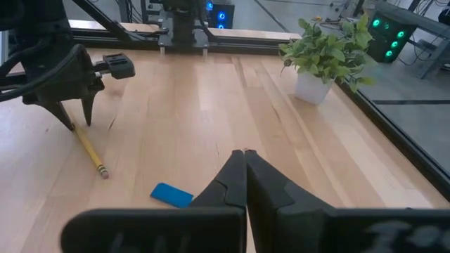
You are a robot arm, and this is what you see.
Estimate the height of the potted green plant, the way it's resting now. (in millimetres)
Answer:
Its top is 155 mm up.
